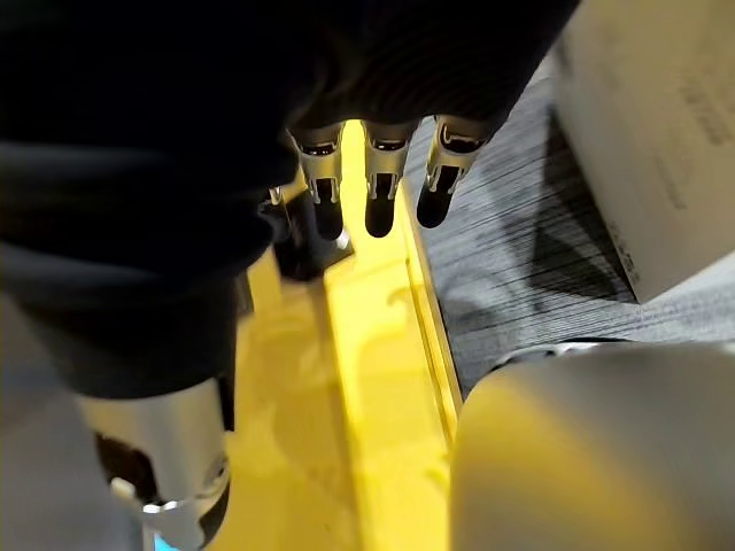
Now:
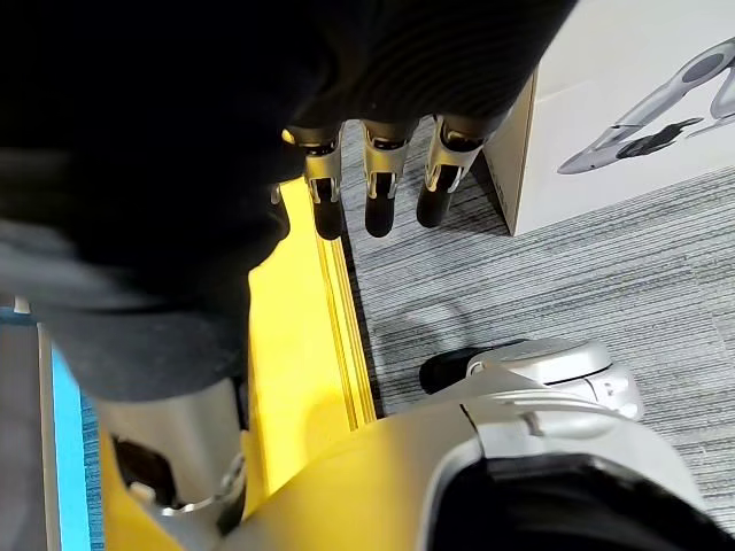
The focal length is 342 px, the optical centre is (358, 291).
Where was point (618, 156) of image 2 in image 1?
out of view
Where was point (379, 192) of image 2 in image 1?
on the gripper
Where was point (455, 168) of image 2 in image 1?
on the gripper
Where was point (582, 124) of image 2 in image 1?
out of view
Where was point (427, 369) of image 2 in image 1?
hidden
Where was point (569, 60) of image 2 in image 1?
out of view
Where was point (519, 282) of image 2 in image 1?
hidden
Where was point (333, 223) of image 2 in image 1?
on the gripper
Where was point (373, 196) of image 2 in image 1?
on the gripper
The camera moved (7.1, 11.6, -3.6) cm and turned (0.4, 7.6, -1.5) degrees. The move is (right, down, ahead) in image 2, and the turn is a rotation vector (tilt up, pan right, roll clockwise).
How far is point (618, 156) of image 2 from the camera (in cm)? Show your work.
Match in image 1: out of view, so can't triangulate
Depth by eye ~ 34.4 cm
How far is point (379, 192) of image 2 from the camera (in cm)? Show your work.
Match in image 1: it moves with the camera, so can't triangulate
Depth by eye ~ 15.2 cm
